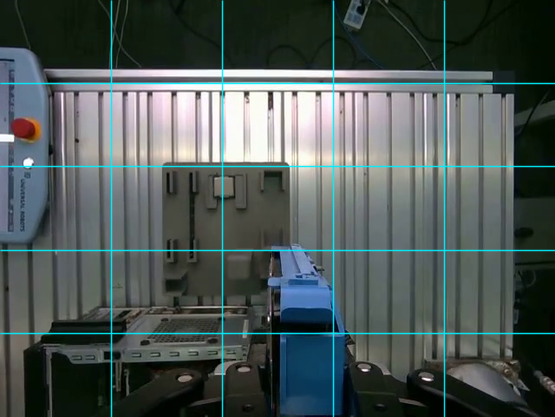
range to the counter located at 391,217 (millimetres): 582
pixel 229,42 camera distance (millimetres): 1404
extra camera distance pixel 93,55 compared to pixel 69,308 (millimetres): 825
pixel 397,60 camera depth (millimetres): 1426
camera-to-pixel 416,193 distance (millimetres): 583
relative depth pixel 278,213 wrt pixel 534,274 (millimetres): -852
